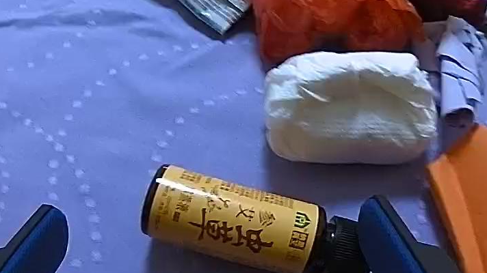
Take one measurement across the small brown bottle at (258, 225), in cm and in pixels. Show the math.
True size ≈ 2.2 cm
Edges: (248, 265), (268, 192)
Size in pixels = √((268 − 248)² + (265 − 192)²) = 76 px
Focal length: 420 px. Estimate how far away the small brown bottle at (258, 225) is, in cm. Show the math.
Distance = focal length × true size / size in pixels = 420 × 2.2 / 76 = 12.2 cm
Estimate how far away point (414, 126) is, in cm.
13.1
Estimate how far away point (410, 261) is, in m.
0.08
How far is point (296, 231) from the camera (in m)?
0.11
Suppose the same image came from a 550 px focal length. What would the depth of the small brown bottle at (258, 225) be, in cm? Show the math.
Distance = focal length × true size / size in pixels = 550 × 2.2 / 76 = 15.9 cm
